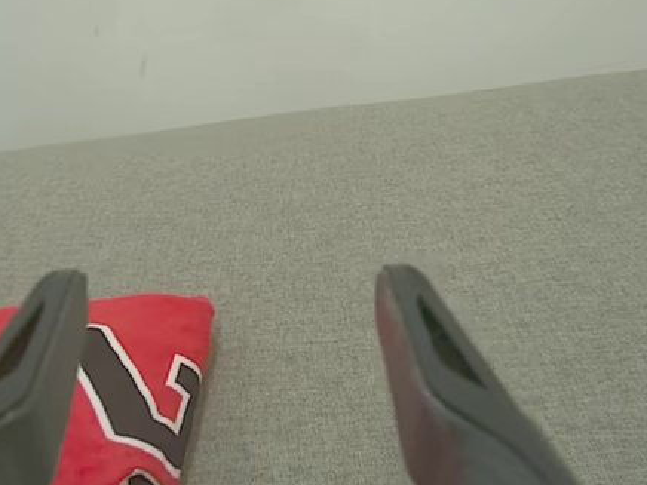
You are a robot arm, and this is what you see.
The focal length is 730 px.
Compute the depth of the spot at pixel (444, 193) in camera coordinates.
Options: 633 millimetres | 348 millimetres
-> 348 millimetres
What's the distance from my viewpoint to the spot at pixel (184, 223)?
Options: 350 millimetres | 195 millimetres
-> 350 millimetres
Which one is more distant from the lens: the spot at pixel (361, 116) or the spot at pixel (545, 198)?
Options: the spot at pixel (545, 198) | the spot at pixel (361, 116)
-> the spot at pixel (361, 116)
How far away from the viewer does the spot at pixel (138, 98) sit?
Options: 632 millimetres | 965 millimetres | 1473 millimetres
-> 632 millimetres
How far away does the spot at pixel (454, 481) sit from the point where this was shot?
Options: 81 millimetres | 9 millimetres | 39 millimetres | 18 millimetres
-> 81 millimetres
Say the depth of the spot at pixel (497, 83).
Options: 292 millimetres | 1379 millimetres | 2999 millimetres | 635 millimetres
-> 635 millimetres
